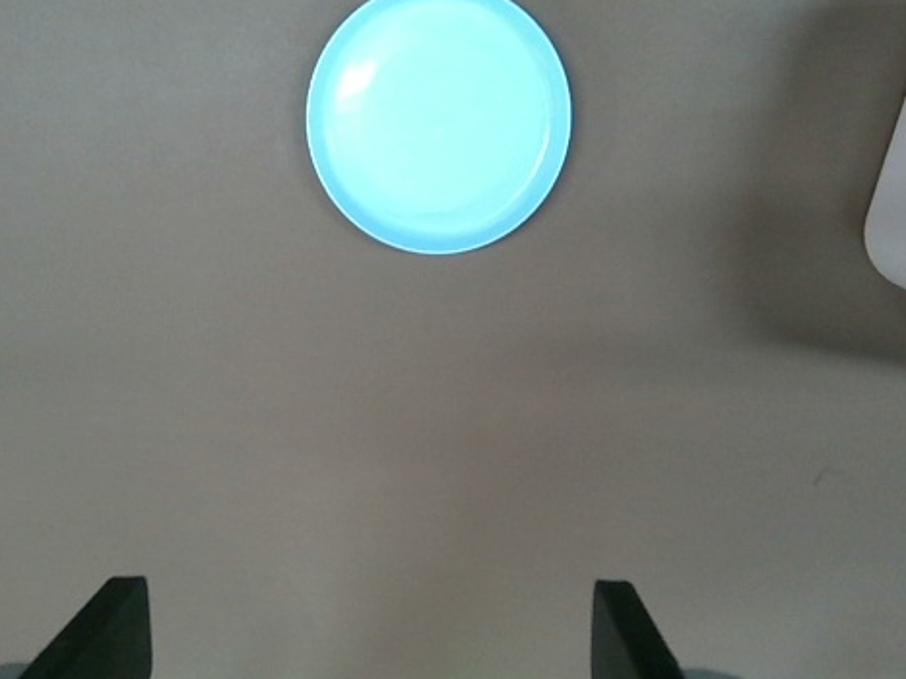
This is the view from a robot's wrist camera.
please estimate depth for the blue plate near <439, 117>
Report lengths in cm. 53.9cm
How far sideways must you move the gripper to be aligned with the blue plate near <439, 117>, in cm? right by 2.5cm
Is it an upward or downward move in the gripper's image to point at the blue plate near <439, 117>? up
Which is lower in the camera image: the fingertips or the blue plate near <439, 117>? the fingertips
